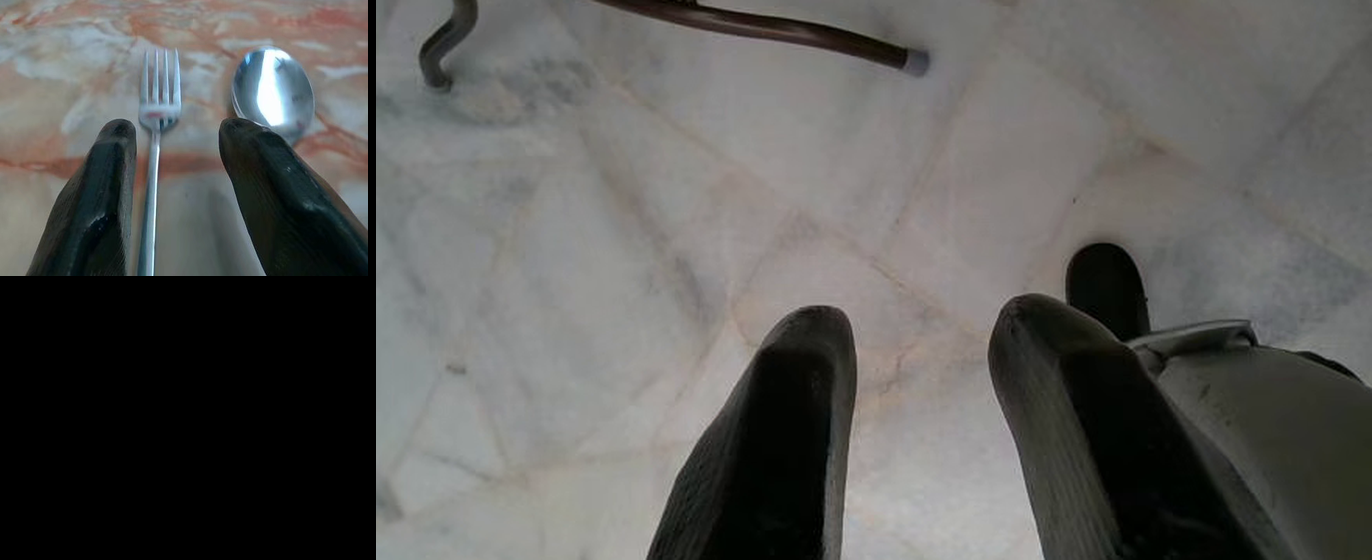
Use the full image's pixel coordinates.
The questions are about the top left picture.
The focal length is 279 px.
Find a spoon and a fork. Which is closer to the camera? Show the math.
Spoon: pixel (271, 91), depth ≈ 12.4 cm
Fork: pixel (159, 112), depth ≈ 14.4 cm
Comparison: 12.4 < 14.4
Closer to the camera: spoon
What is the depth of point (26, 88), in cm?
17.2
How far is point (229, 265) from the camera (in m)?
0.094
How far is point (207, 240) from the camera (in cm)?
10.0
